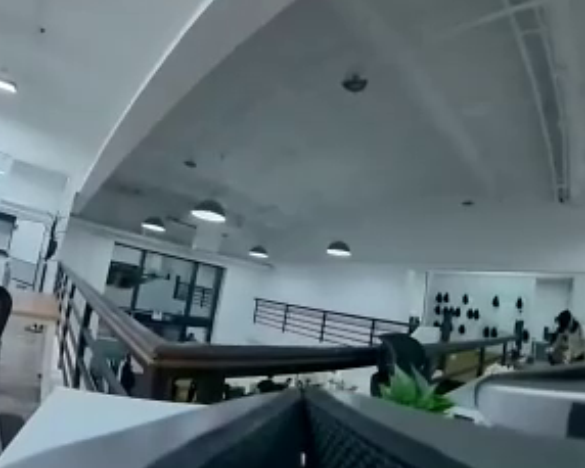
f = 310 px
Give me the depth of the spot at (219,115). approximately 3.929 meters
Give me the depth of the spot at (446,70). approximately 2.663 meters
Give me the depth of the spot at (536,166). approximately 3.877 meters
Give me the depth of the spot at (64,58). approximately 3.099 meters
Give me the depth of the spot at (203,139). approximately 4.519 meters
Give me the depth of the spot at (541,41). approximately 1.977 meters
